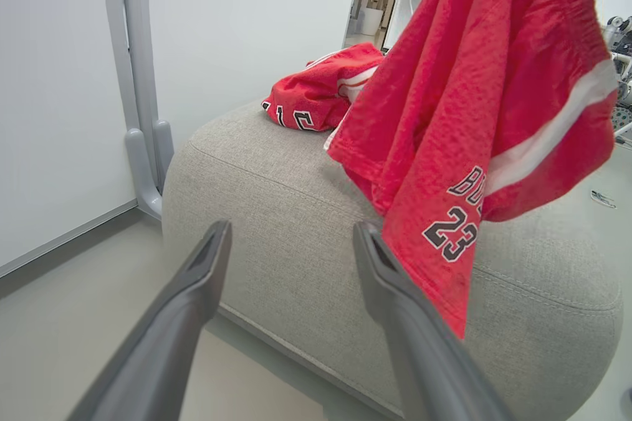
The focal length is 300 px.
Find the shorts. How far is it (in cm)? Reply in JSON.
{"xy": [470, 124], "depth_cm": 20.5}
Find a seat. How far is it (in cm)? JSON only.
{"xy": [283, 206], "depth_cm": 34.5}
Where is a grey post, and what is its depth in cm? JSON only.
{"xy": [146, 124], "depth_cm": 63.7}
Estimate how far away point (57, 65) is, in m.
0.46
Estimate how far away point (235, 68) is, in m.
0.78
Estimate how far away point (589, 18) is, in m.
0.16
